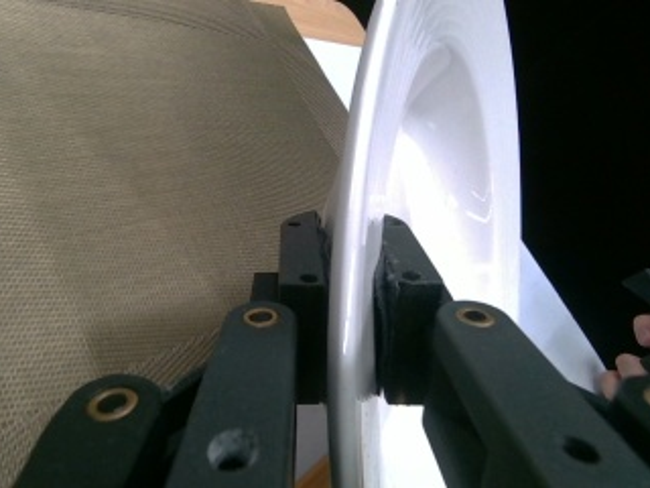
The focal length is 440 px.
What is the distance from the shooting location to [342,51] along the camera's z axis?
0.456 metres

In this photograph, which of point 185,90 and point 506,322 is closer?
point 506,322

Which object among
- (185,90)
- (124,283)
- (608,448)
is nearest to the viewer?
(608,448)

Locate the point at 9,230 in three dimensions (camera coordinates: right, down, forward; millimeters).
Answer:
(-128, -5, 169)

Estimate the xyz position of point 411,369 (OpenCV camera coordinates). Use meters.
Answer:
(0.016, 0.024, 0.085)

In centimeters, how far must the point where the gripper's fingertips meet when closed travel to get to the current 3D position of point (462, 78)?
10.3

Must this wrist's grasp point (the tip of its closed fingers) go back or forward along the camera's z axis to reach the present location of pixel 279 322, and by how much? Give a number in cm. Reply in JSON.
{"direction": "back", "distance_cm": 3.8}

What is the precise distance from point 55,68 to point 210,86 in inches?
3.87

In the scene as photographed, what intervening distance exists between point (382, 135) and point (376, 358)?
44mm

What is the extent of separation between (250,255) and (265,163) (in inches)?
2.96

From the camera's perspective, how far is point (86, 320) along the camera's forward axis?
0.568 feet

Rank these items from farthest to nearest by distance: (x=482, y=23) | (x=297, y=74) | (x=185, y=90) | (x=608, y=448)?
(x=297, y=74), (x=185, y=90), (x=482, y=23), (x=608, y=448)

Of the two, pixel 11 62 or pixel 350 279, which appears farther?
pixel 11 62

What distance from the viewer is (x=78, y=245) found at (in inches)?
7.28

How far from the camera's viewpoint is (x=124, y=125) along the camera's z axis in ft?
0.757

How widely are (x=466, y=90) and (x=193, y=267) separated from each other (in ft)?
0.485

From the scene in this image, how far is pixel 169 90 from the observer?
0.265 m

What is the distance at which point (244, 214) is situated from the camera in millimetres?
259

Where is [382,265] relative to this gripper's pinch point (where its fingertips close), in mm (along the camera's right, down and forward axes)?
(10, 2, -22)

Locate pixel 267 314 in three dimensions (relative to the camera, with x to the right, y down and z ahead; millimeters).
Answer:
(-10, 12, 77)

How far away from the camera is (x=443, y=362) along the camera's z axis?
2.85 inches

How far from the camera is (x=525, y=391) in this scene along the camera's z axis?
0.194ft

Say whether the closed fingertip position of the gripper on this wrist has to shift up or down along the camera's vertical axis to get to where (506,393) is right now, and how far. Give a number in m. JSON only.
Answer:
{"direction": "down", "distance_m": 0.017}

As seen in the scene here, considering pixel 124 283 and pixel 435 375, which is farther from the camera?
pixel 124 283

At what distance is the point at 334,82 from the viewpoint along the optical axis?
41.3 centimetres

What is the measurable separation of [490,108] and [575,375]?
1.197 feet
